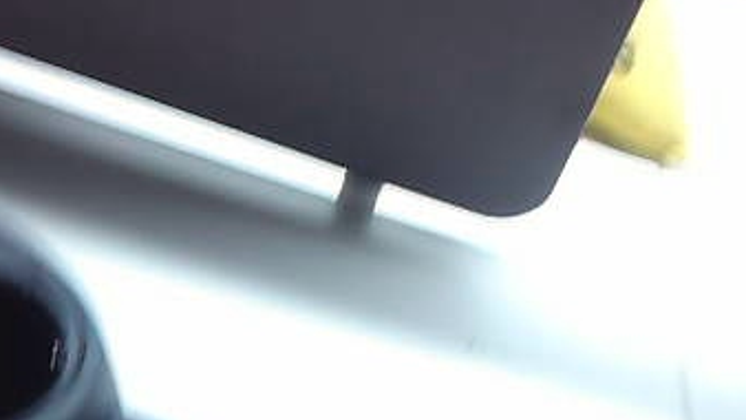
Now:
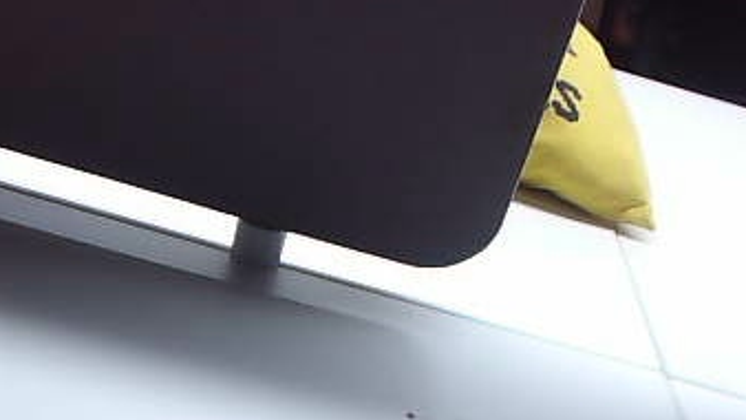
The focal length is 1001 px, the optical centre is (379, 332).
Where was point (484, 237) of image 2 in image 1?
[535, 202]
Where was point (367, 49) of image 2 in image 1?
[452, 60]
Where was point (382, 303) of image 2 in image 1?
[452, 245]
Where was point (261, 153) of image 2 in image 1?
[364, 132]
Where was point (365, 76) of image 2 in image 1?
[449, 79]
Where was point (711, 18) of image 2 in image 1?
out of view
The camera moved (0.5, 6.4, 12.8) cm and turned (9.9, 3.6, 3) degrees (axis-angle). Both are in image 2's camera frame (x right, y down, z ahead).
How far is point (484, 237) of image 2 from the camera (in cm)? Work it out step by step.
In image 1: (535, 202)
Lens distortion: small
Corrected for the turn = (535, 202) rotated by (-9.9, -3.6, -3) degrees = (468, 370)
Shift in y = 370 - 237 = 133 px
Pixels from centre = 370 - 332 = 38 px
Depth = (focal length * move down - pixels from centre * move ahead) / shift = (1001 * 6.4 - 38 * 12.8) / 133 = (6406.4 - 486.4) / 133 = 5920 / 133 = 44.5 cm
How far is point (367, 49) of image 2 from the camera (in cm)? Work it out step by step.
In image 1: (452, 60)
Lens distortion: small
Corrected for the turn = (452, 60) rotated by (-9.9, -3.6, -3) degrees = (378, 238)
Shift in y = 238 - 49 = 189 px
Pixels from centre = 238 - 332 = -94 px
Depth = (focal length * move down - pixels from centre * move ahead) / shift = (1001 * 6.4 - (-94) * 12.8) / 189 = (6406.4 - (-1203.2)) / 189 = 7609.6 / 189 = 40.3 cm
